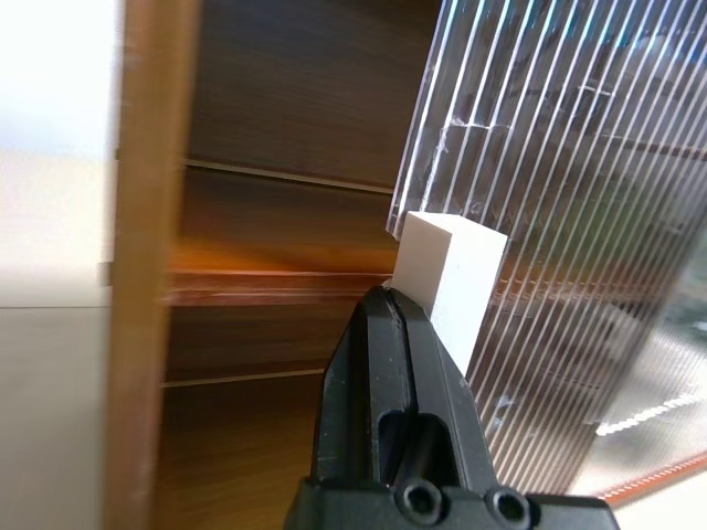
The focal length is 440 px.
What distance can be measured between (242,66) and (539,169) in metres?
0.089

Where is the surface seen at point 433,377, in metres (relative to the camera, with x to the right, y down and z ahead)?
(0.013, 0.019, 0.073)

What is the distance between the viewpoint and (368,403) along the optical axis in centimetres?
6.6

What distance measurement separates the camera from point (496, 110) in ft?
0.361

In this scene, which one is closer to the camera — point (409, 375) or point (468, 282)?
point (409, 375)

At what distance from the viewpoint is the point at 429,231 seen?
0.095 metres

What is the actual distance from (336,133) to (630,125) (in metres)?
0.096

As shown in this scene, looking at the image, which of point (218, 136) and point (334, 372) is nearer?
point (334, 372)

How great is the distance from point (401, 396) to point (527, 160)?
8.5 centimetres

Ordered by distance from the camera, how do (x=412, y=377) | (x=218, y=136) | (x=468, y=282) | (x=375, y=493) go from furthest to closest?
(x=218, y=136) → (x=468, y=282) → (x=412, y=377) → (x=375, y=493)

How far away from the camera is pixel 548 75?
4.56 inches

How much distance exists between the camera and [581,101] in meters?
0.127

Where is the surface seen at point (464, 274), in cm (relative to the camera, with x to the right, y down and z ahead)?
(2.4, 0.2, 9.6)

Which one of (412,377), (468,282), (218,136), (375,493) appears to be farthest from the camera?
(218,136)

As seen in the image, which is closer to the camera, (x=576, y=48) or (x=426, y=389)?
(x=426, y=389)

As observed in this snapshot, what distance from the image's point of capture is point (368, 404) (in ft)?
0.217

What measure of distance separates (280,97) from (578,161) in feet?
0.309

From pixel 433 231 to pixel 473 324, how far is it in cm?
2.6

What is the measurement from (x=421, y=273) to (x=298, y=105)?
6.6cm

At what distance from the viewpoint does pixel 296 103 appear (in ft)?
0.420

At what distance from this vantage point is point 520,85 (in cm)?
11.2

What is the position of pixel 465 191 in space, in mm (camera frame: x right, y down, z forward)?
(29, -20, 115)

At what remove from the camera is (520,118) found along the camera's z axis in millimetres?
117
